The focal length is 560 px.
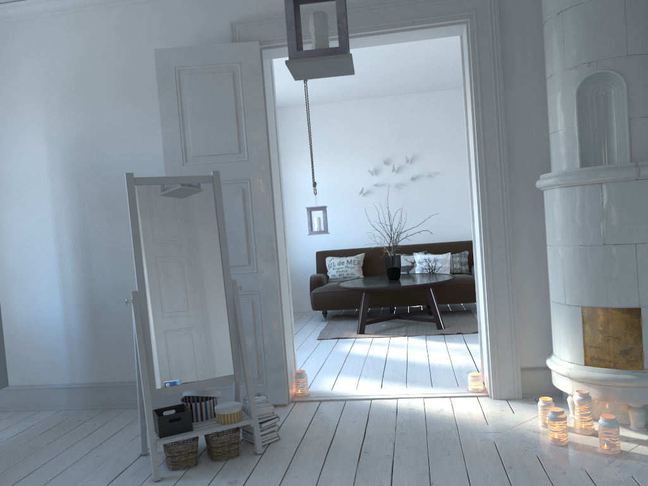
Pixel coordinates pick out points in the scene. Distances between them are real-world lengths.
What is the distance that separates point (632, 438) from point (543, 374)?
0.75 metres

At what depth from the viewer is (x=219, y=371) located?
9.72 ft

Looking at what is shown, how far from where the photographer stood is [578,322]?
2.95 meters

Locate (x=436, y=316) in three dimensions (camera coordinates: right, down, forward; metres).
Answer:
(1.17, 0.65, 5.81)

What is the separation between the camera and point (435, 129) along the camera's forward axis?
736cm

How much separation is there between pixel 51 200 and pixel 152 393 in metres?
1.87

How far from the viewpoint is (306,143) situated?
7630 millimetres

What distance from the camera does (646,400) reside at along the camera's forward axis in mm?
2785

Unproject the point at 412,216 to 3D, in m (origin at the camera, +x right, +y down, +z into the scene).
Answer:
(1.18, -0.50, 7.47)

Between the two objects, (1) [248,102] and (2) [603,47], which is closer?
(2) [603,47]

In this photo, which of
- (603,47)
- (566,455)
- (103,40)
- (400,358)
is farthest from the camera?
(400,358)

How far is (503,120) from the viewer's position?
11.1 feet

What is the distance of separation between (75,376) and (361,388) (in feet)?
6.63

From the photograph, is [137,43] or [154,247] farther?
[137,43]

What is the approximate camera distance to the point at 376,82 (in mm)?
6670

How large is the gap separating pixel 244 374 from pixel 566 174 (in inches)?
77.8

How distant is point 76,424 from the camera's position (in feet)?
11.9

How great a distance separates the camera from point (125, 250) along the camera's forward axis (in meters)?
3.86

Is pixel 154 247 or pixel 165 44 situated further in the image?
pixel 165 44

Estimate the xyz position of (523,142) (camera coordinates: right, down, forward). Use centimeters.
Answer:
(122, -68, 342)

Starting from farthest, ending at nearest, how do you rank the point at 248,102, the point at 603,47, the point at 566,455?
the point at 248,102 → the point at 603,47 → the point at 566,455

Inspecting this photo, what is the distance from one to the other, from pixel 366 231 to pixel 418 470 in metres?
5.17

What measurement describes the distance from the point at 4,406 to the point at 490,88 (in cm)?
397
